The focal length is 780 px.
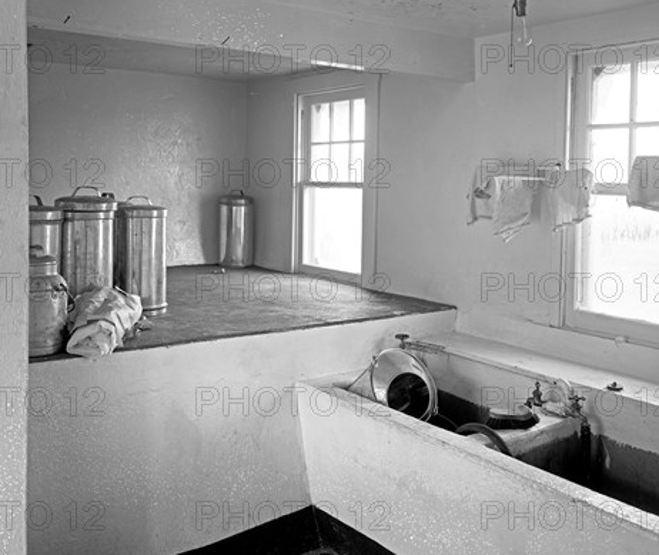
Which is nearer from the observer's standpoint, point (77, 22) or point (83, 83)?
point (77, 22)

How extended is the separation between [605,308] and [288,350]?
1416 millimetres

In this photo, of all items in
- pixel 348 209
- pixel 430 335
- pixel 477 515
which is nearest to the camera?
pixel 477 515

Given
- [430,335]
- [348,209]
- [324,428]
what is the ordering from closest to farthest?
[324,428] → [430,335] → [348,209]

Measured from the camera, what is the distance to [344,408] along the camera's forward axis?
3161 millimetres

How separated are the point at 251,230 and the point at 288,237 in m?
0.42

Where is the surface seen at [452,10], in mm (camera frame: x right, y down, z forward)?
(512, -1107, 3249)

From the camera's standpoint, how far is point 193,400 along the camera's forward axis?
311 cm

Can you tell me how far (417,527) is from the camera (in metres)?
2.88

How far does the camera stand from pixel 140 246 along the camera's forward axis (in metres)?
3.64

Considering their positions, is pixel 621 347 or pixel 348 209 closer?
pixel 621 347

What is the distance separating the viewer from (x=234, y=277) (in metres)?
5.12

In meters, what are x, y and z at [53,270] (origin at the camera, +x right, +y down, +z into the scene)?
(-1.01, -0.03, 2.86)

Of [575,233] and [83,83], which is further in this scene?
[83,83]

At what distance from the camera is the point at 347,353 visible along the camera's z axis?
3.59m

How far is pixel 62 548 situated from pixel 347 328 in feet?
4.89

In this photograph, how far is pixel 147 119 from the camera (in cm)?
536

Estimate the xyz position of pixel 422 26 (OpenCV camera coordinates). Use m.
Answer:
(0.43, -1.14, 3.56)

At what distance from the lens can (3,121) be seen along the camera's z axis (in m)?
2.22

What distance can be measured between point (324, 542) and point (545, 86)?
7.54 feet

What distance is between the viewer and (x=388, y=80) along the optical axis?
449 cm

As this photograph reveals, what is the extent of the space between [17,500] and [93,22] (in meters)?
1.61

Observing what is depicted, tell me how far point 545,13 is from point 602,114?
498 mm
